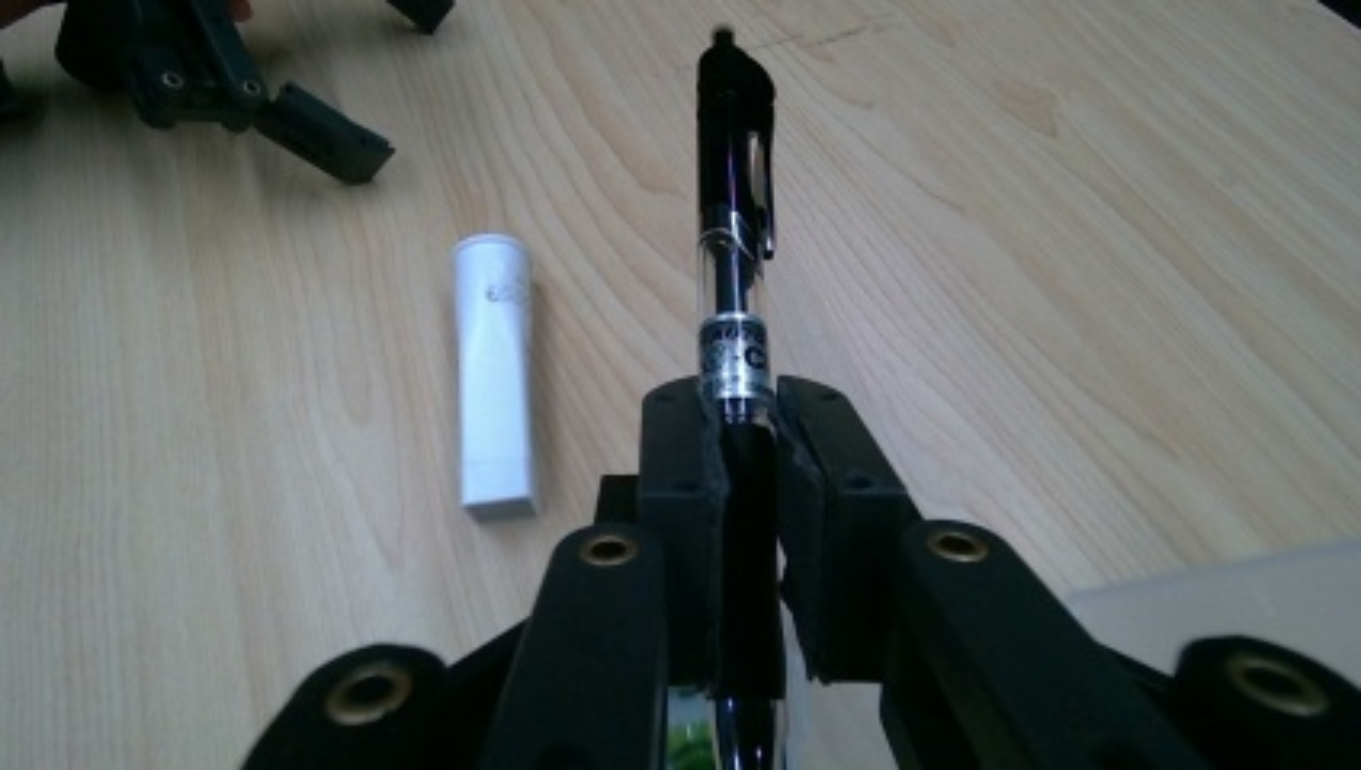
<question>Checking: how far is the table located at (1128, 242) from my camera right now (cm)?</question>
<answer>26.3 cm.</answer>
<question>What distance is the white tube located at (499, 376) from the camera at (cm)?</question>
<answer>20.3 cm.</answer>
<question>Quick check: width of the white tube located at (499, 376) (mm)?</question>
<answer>19 mm.</answer>
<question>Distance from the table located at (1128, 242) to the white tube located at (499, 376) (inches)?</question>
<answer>9.3 in.</answer>
